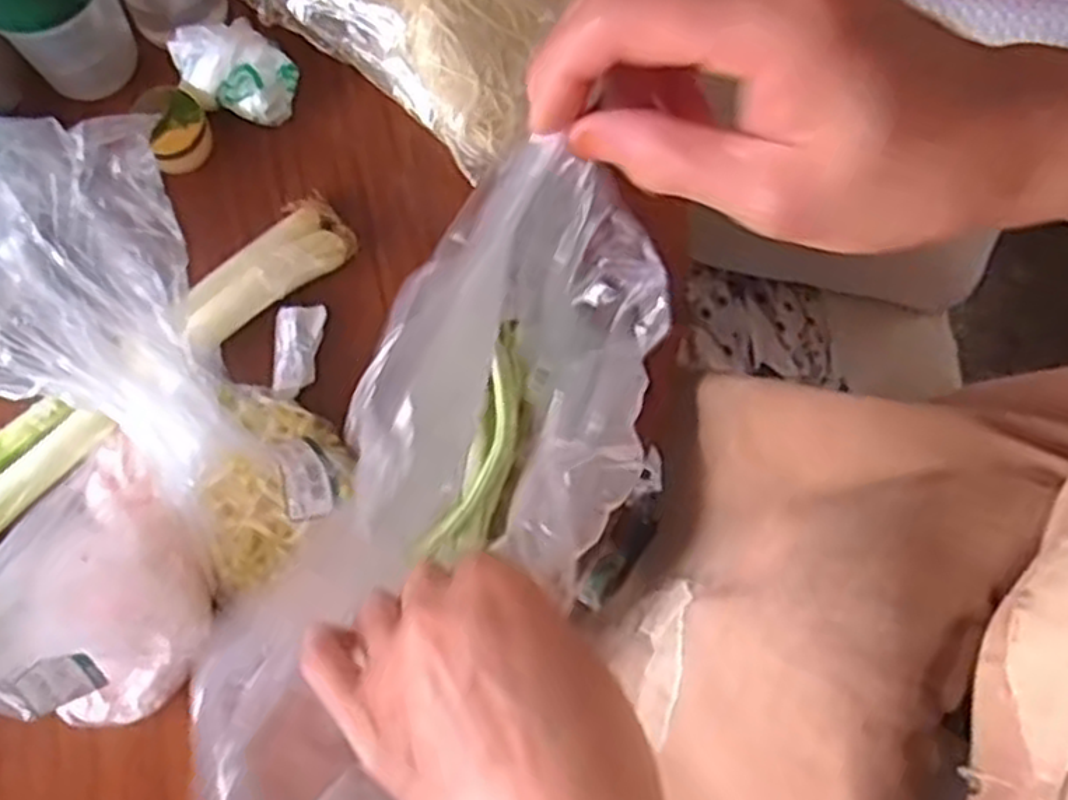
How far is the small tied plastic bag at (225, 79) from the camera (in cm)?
67.8
